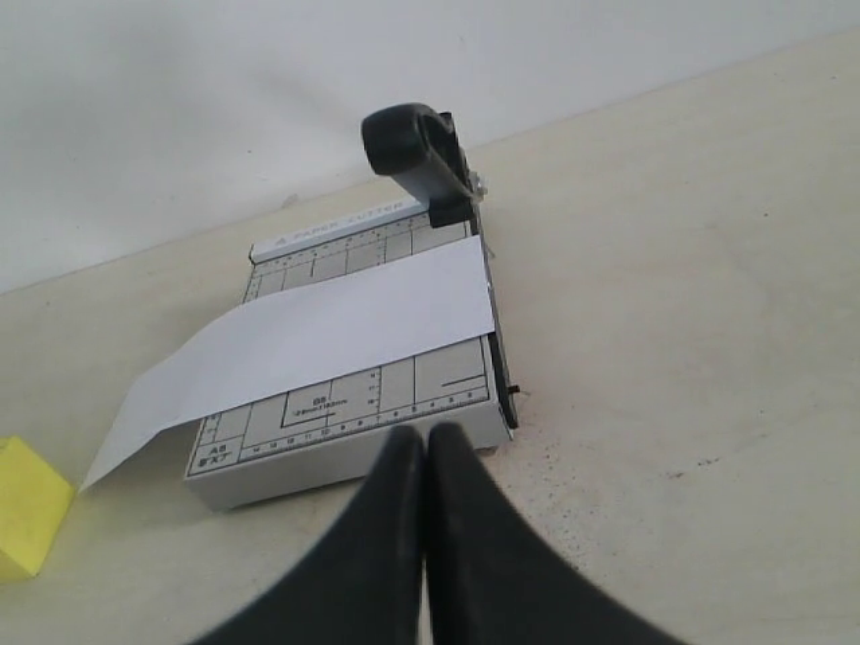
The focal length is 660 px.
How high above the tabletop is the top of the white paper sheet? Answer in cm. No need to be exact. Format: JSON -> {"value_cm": 4}
